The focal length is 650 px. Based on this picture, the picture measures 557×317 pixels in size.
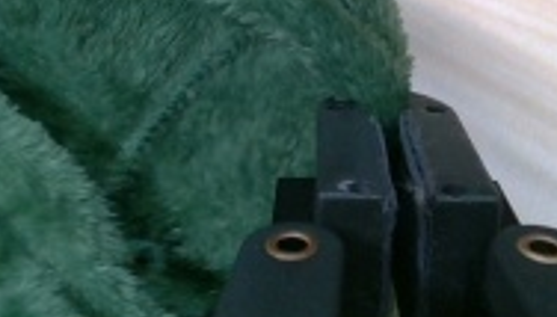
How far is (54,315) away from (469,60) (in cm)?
13.6

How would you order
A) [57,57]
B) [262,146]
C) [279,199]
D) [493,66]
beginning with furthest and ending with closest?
[493,66], [57,57], [262,146], [279,199]

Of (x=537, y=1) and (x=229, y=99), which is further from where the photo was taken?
(x=537, y=1)

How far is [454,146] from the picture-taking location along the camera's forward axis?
0.085 metres

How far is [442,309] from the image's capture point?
0.253ft

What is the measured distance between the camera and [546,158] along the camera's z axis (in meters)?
0.176

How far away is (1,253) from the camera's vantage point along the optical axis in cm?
14.0

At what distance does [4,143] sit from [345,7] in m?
0.085

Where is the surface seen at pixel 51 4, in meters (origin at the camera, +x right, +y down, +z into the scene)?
(-0.051, -0.035, 0.146)

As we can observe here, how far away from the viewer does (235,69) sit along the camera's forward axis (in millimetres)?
119

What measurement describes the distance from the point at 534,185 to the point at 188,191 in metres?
0.096

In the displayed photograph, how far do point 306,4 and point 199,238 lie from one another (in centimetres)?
5.8

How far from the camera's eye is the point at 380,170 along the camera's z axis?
7.9cm

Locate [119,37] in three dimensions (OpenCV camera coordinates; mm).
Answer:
(-34, -26, 138)

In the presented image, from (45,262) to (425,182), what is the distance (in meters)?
0.087

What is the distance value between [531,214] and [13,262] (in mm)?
126

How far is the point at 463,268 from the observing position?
0.247ft

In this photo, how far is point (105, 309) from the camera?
0.125 meters

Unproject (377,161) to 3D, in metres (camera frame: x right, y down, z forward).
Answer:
(0.013, 0.000, 0.081)

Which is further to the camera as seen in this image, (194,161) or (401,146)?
(194,161)

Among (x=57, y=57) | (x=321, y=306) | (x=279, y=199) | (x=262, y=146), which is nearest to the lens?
(x=321, y=306)

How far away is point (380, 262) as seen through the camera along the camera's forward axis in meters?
0.076
